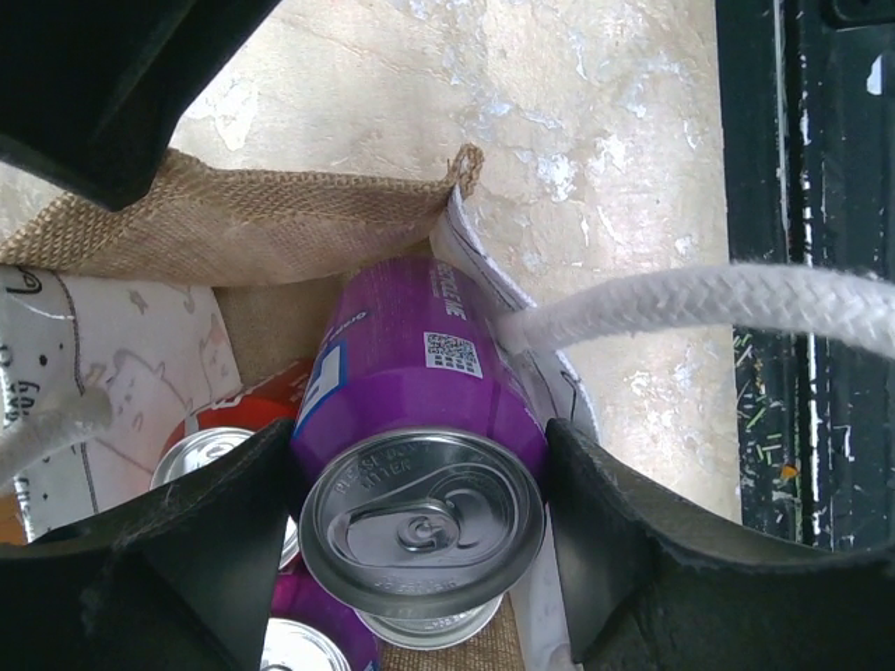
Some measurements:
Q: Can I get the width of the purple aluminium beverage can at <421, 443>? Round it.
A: 6 cm
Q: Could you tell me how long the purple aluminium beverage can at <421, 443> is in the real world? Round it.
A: 11 cm
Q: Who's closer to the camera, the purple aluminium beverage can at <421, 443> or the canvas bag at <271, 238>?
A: the purple aluminium beverage can
